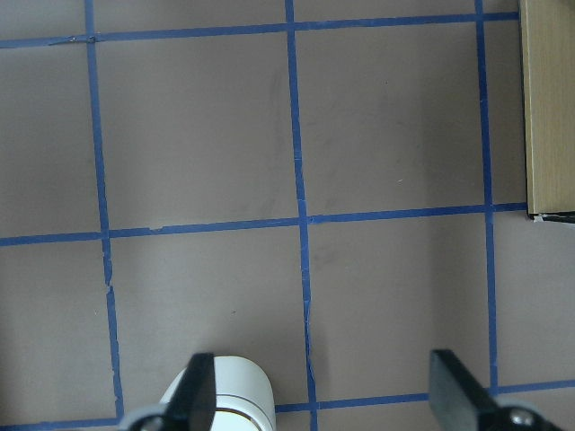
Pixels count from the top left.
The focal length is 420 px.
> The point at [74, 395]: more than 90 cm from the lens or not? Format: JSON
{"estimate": false}
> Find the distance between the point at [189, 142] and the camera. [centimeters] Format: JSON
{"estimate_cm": 50.8}
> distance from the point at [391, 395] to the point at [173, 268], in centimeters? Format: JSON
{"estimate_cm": 32.3}
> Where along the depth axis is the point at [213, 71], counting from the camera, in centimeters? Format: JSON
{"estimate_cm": 50.3}
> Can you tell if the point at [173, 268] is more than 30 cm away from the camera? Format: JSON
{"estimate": true}
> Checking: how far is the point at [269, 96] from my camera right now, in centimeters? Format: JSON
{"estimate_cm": 50.8}
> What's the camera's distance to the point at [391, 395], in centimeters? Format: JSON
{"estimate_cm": 53.7}
